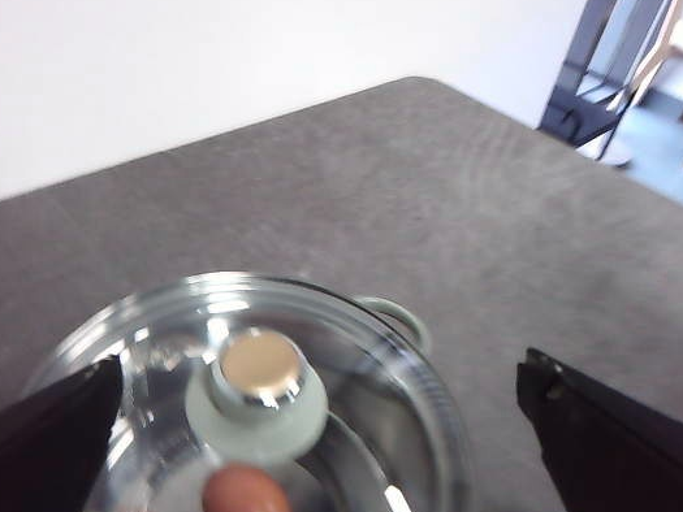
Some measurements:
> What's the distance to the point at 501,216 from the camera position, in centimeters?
75.5 centimeters
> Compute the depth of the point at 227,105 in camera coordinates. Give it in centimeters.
79.8 centimeters
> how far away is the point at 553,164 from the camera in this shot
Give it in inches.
34.4 inches
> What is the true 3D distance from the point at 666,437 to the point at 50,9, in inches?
25.1 inches
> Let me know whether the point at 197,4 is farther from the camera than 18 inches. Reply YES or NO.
YES
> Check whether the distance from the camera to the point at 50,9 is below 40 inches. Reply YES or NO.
YES
